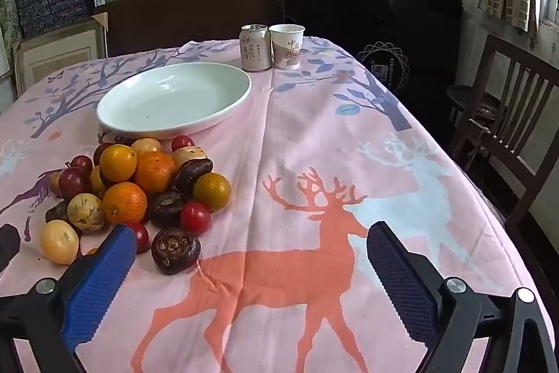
### Can I get the width of the drink can?
A: 1.4 inches
B: 2.5 inches
C: 0.8 inches
D: 0.4 inches
B

### Which object has the greater depth, the small red tomato @ (194, 214) or the paper cup?
A: the small red tomato
B: the paper cup
B

### Of the white plate and the dark brown fruit @ (176, 250), which has the smaller depth?
A: the white plate
B: the dark brown fruit
B

### How much distance separates the camera from the drink can?
A: 21.7 inches
B: 11.4 inches
C: 41.3 inches
A

